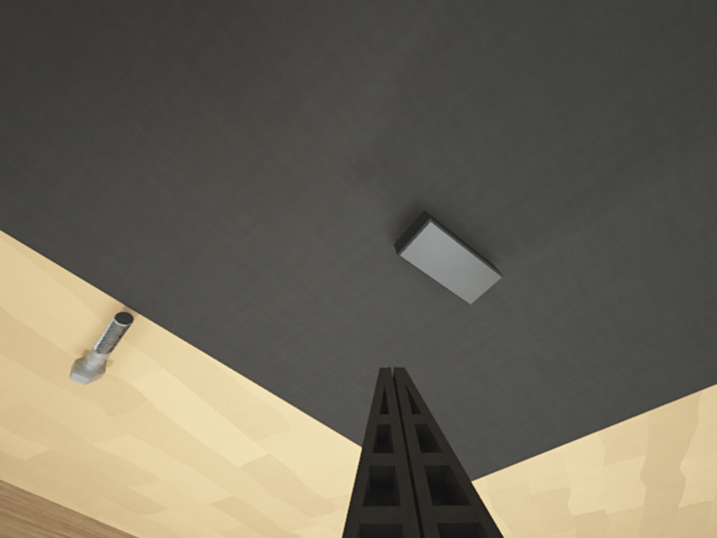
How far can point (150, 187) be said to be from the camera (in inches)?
5.42

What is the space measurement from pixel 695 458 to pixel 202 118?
0.50 metres

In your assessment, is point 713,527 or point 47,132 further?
point 713,527

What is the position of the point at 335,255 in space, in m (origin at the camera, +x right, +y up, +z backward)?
(-0.013, 0.007, -0.159)

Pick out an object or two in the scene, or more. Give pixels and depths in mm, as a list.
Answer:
- block [446, 258]: 146 mm
- bolt [101, 351]: 173 mm

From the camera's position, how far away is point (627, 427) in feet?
0.83

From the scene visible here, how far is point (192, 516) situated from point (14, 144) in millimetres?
381

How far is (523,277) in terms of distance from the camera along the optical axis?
0.557 feet

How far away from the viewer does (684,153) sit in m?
0.14

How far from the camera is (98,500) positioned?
0.29 metres

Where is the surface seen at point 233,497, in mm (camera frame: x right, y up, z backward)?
(-129, -236, -299)

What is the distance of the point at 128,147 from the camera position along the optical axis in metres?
0.13

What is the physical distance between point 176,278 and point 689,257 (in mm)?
293

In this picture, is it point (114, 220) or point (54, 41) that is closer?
point (54, 41)

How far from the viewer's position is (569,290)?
0.575 ft

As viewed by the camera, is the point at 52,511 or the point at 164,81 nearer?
the point at 164,81

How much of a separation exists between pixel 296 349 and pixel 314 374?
0.088ft

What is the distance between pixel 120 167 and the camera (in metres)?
0.13
